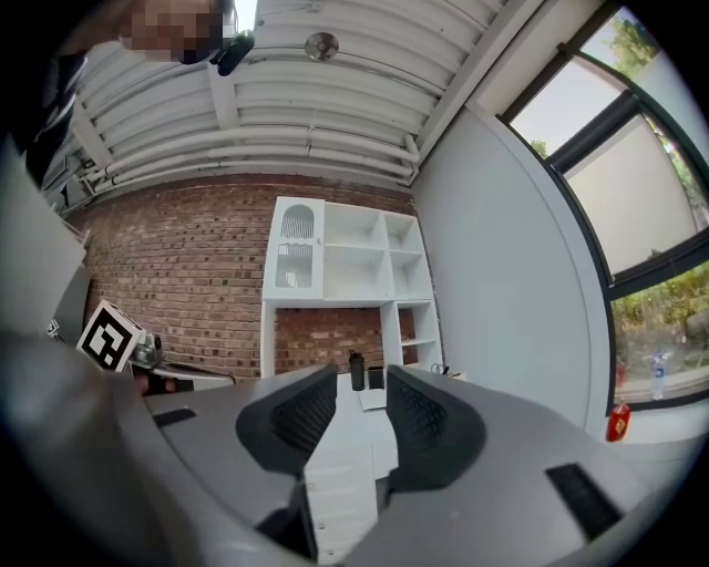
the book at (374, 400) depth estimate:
0.671 metres
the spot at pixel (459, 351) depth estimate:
1.065 metres
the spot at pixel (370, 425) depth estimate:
0.472 metres
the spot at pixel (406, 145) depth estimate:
1.417 metres
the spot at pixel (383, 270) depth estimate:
1.051 metres
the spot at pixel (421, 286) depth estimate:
1.110 metres
